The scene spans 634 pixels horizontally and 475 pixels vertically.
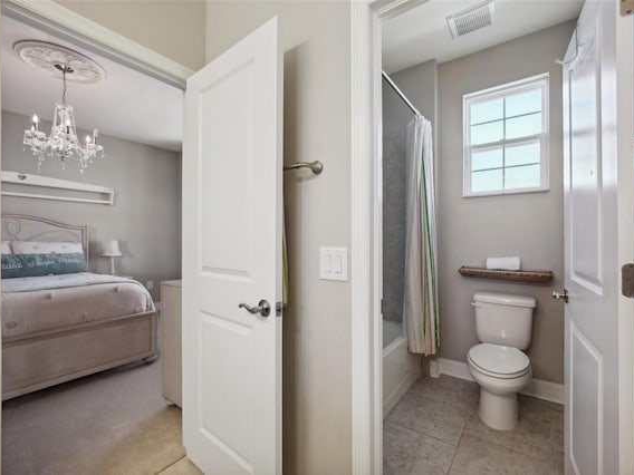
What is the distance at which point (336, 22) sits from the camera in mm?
1182

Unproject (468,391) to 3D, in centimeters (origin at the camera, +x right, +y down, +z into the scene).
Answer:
(115, 117, 225)

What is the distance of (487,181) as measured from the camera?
7.92 feet

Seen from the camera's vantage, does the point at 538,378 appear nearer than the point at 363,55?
No

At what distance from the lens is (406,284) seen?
2288 millimetres

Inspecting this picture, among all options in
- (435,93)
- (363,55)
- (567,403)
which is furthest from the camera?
(435,93)

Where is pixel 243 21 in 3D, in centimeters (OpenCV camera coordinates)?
(-36, -108, 152)

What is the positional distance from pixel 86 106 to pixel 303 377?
13.4 feet

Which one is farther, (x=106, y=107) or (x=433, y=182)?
(x=106, y=107)

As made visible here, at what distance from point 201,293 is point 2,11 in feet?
4.22

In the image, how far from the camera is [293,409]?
1328 mm

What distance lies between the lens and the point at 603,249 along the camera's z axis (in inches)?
35.3

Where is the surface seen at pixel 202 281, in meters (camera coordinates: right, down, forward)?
(-0.55, 0.21, 1.48)

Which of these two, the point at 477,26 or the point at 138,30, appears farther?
the point at 477,26

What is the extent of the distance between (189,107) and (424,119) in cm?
166

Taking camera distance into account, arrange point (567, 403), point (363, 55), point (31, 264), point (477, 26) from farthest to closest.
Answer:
point (31, 264), point (477, 26), point (567, 403), point (363, 55)

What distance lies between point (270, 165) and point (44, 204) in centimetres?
457

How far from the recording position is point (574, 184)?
1.22 m

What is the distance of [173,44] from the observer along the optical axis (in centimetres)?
157

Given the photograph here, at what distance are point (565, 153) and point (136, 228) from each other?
5525 mm

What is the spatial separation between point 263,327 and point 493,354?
1636 mm

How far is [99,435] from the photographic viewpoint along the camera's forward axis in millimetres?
1893

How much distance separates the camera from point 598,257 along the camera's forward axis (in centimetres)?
93
